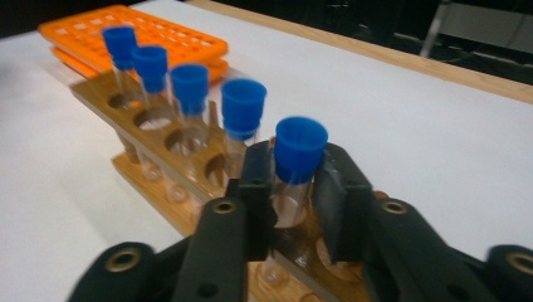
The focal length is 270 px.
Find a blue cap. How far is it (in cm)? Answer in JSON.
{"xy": [301, 134], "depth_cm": 8.4}
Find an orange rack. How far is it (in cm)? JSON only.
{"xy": [73, 32], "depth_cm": 35.6}
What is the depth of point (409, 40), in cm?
195.9
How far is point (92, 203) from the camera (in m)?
0.215
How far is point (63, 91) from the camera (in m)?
0.335
